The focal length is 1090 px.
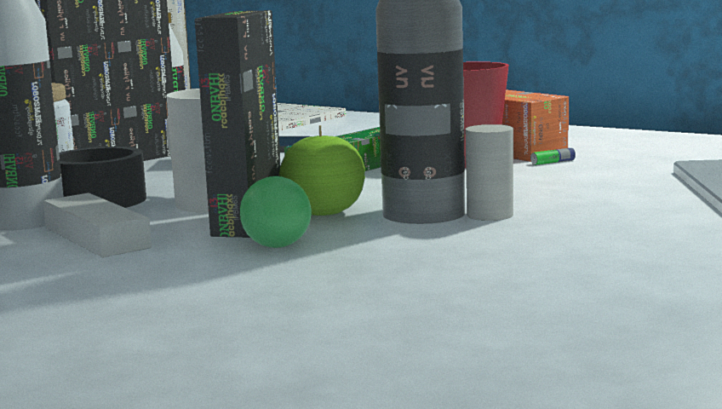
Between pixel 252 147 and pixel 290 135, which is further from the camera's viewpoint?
pixel 290 135

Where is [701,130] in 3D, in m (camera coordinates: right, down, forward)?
(0.442, -0.096, 1.411)

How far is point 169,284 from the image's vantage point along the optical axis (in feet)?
2.671

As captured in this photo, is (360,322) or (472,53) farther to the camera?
(472,53)

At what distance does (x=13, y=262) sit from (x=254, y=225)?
201 mm

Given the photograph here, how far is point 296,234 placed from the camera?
2.905 ft

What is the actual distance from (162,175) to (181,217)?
209 mm

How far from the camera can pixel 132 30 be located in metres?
1.270

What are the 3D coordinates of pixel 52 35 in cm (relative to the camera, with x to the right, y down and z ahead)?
(-34.1, -18.7, 120.1)

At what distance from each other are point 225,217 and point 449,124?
21.0 cm

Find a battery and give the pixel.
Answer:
[552,156]

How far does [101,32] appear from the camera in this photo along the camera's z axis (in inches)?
48.92

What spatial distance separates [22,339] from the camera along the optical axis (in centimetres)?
70.7

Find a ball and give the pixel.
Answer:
(275, 211)

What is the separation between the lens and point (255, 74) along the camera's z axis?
3.087 feet

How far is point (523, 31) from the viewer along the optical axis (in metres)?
1.527

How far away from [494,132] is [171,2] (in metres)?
0.751

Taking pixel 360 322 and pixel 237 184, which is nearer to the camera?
pixel 360 322

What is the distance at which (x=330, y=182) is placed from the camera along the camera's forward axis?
96.7cm

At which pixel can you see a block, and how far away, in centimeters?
[97,224], 89.3 centimeters
